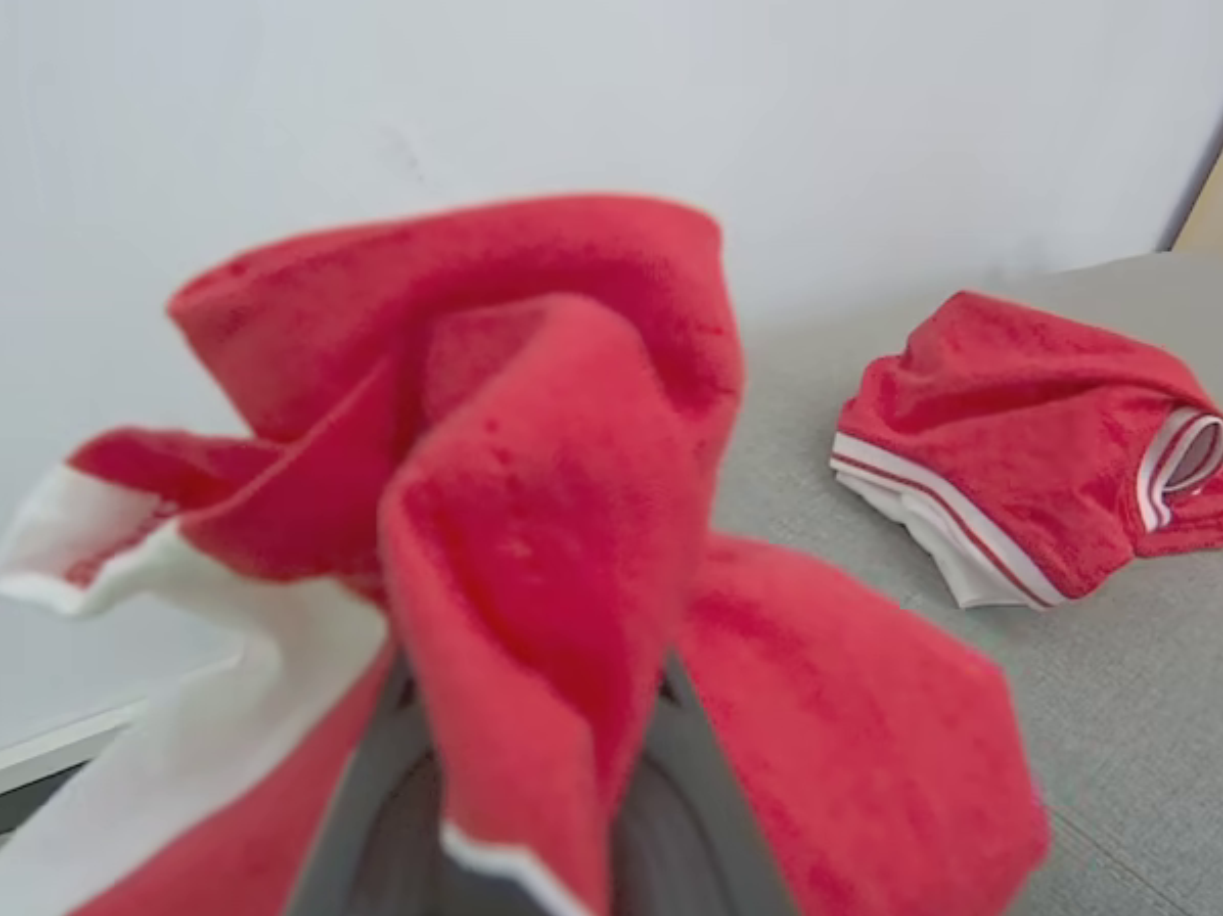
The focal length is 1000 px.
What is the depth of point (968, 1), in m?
0.850
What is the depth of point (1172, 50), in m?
1.139
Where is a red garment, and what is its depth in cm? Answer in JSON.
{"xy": [1029, 432], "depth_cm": 44.2}
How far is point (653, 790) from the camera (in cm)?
7.4
